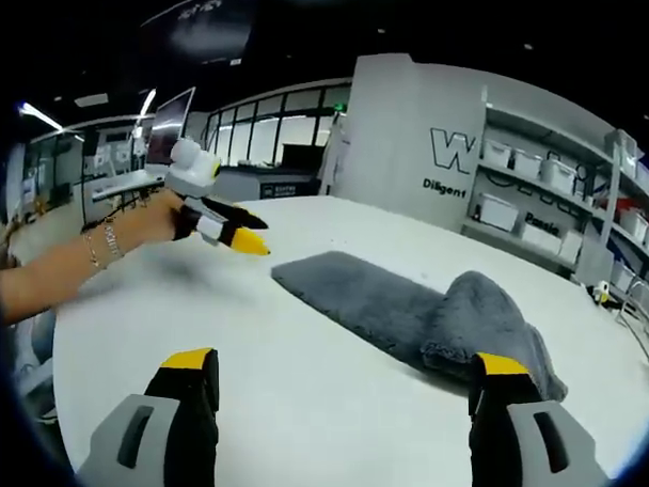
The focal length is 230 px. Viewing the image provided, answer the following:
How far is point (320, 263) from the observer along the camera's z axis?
15.84 inches

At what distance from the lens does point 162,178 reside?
18.00 inches

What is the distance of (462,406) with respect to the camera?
0.147 m

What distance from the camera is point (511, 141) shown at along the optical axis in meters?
1.638

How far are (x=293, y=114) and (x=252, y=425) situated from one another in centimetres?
466.9

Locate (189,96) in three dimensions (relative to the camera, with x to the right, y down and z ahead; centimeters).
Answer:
(-37.0, -39.7, 43.1)

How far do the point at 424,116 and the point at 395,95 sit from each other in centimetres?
46.0

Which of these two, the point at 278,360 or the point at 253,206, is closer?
the point at 278,360

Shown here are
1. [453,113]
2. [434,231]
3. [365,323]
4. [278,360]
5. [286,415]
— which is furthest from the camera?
[453,113]

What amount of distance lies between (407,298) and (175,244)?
46.1 cm

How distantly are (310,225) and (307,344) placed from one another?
45.1 centimetres

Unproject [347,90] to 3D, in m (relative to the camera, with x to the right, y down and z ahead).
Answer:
(0.342, -2.595, 3.166)

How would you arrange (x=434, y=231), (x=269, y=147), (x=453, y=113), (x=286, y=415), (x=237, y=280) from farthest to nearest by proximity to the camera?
(x=269, y=147), (x=453, y=113), (x=434, y=231), (x=237, y=280), (x=286, y=415)

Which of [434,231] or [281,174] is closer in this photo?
[434,231]

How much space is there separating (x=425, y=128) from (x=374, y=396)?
2.781 meters

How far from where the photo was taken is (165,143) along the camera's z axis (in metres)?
0.499

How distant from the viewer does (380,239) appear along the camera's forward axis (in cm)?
61.7

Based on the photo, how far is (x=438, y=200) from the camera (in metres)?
2.342

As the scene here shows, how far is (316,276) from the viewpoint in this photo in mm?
351

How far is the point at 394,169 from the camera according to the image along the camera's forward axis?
8.305 feet

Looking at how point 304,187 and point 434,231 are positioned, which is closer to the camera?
point 434,231

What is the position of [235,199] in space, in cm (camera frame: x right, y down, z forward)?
(-107.2, -53.5, 253.2)

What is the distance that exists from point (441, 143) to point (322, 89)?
8.191 ft
